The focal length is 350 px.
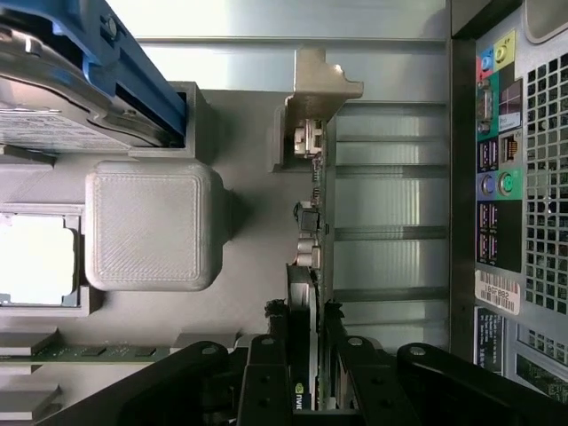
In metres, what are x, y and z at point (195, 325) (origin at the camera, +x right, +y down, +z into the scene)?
(-0.054, 0.067, 0.217)

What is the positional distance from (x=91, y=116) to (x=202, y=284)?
0.257ft

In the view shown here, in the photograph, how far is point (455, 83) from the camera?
0.673ft

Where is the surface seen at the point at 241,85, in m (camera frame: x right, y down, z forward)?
(-0.026, -0.082, 0.218)

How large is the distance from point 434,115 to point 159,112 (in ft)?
0.550

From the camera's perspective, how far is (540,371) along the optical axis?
178 millimetres

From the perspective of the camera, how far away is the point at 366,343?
110mm

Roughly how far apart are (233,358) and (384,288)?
0.471 ft

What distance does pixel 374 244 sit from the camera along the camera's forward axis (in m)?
0.223

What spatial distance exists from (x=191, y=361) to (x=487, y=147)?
0.625 ft

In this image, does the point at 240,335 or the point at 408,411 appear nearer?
the point at 408,411

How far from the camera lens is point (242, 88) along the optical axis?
0.218 meters

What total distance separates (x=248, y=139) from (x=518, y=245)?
0.518 ft

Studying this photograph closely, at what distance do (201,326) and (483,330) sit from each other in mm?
173

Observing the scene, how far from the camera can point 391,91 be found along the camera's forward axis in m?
0.219

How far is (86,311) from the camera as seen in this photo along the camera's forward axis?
7.94 inches

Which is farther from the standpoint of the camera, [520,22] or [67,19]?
[520,22]

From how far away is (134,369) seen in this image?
21.2 centimetres

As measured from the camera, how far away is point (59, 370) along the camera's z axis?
21.2 cm

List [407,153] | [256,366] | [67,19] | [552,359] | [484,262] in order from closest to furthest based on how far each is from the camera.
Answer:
1. [67,19]
2. [256,366]
3. [552,359]
4. [484,262]
5. [407,153]

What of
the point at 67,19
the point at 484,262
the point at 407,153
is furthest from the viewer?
the point at 407,153

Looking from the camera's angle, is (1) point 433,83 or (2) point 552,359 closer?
(2) point 552,359

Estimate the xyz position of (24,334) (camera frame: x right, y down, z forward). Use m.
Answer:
(-0.155, 0.070, 0.207)
